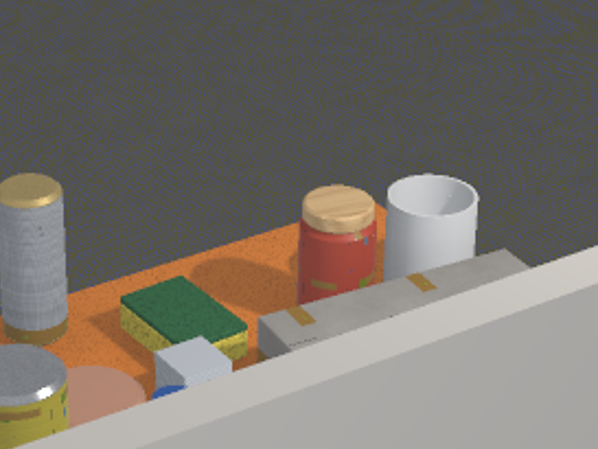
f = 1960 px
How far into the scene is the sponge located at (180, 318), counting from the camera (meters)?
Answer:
about 1.55 metres
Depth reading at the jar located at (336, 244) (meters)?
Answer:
about 1.55 metres
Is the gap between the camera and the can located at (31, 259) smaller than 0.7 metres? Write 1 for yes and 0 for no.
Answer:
0
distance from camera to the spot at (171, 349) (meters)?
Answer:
about 1.49 metres
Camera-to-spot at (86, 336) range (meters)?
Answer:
about 1.58 metres
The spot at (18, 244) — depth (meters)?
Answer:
about 1.52 metres
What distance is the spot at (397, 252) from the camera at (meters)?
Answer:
about 1.59 metres
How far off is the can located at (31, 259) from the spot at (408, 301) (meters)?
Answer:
about 0.29 metres
